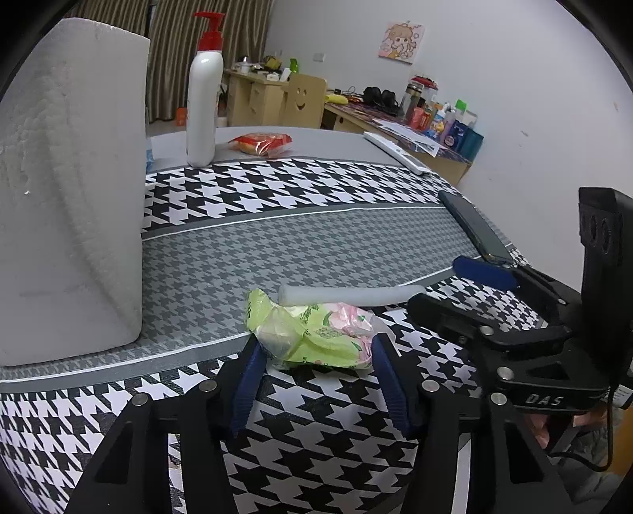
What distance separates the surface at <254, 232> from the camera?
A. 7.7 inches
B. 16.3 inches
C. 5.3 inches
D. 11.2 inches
A
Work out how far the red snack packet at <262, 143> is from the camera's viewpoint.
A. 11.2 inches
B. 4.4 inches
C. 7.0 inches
A
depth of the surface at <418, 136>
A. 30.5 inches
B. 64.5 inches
A
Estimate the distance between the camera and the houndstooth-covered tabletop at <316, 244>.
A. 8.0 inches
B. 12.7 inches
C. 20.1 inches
A
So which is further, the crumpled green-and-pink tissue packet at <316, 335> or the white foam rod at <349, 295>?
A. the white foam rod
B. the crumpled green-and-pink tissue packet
A
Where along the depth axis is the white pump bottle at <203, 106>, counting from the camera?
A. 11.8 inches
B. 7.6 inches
B
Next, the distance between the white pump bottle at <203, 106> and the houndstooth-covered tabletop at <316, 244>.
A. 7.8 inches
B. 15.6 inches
A
